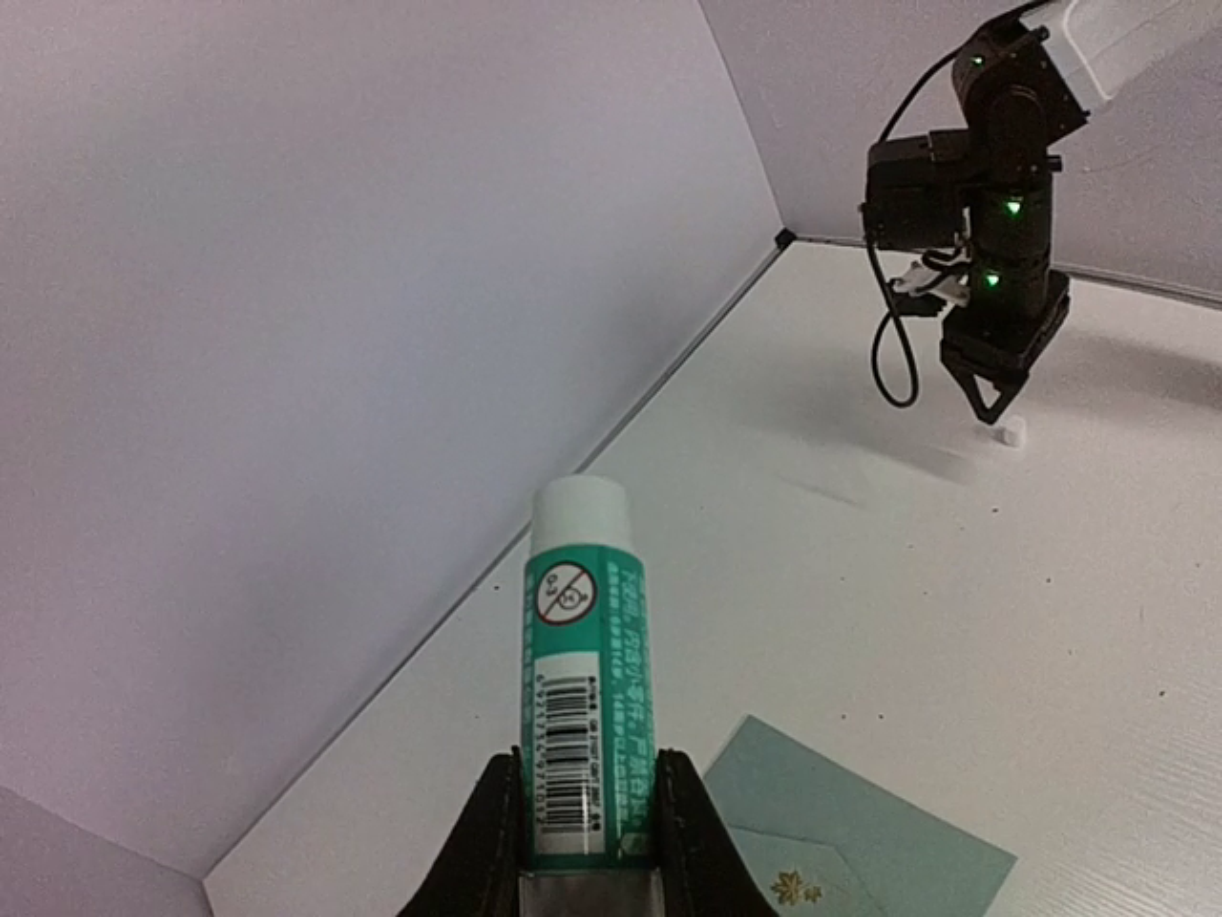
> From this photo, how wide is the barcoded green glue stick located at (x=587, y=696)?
roughly 1.8 cm
